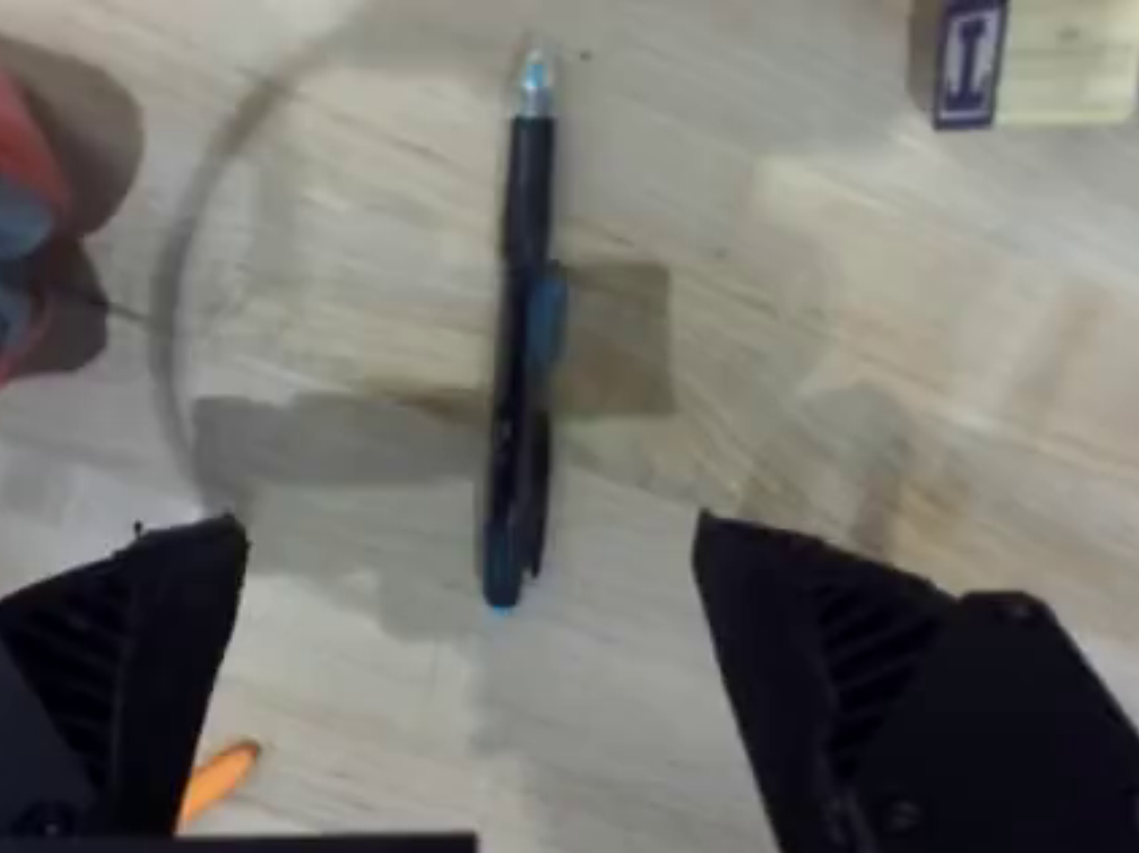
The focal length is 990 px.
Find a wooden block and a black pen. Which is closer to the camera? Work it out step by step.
Wooden block: pixel (1024, 63), depth ≈ 20.9 cm
Black pen: pixel (533, 306), depth ≈ 24.6 cm
Depths: 20.9 < 24.6
Closer: wooden block
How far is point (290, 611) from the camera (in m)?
0.281
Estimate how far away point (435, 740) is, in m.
0.295
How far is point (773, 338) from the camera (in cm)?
25.7
